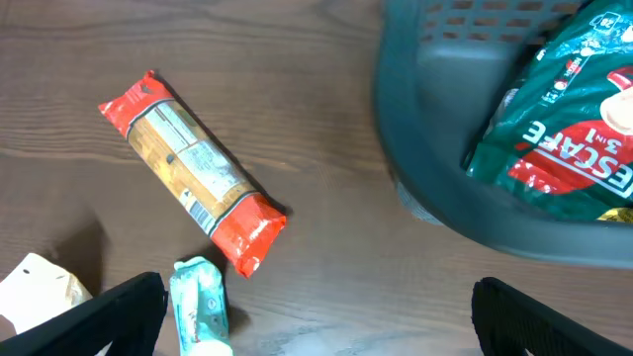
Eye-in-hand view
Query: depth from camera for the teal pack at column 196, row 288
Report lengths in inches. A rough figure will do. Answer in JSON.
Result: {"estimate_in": 14}
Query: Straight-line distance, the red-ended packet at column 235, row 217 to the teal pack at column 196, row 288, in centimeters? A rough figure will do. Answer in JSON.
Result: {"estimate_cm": 9}
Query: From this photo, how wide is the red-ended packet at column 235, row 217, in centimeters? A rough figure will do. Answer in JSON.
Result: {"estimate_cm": 8}
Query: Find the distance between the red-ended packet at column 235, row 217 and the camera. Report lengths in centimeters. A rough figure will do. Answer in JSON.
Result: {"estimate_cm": 37}
